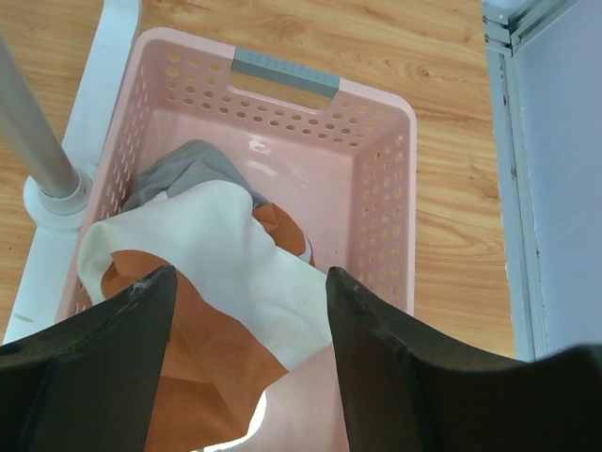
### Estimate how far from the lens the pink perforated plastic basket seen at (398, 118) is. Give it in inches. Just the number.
12.6

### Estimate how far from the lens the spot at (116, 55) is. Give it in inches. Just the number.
12.4

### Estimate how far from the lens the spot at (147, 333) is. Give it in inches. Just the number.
4.3

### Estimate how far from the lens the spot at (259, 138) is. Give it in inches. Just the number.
14.1

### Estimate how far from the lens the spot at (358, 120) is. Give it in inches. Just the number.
13.0

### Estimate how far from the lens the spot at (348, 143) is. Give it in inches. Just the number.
14.3

